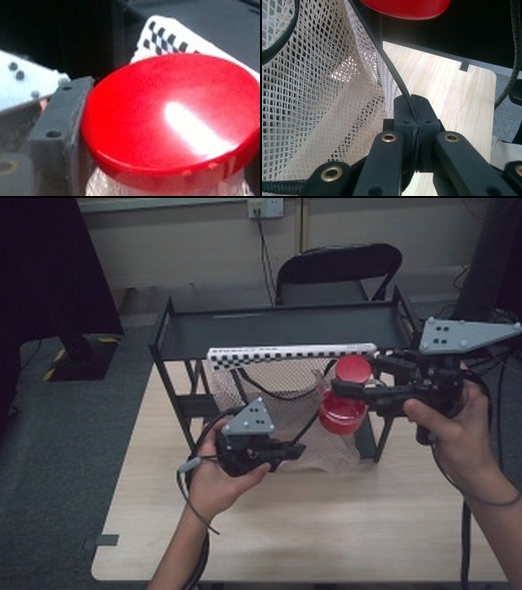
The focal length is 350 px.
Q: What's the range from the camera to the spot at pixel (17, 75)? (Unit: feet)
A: 0.7 ft
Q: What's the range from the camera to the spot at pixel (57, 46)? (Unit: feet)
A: 4.5 ft
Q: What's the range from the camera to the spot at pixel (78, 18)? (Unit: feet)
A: 4.4 ft
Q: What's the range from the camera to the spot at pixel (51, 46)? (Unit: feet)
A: 4.5 ft
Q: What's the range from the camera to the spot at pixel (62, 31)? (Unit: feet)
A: 4.4 ft
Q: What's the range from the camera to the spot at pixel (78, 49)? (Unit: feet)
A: 4.6 ft
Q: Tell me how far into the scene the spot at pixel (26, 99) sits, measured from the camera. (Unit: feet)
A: 0.7 ft
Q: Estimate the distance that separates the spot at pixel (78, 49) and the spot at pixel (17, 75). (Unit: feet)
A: 4.0 ft
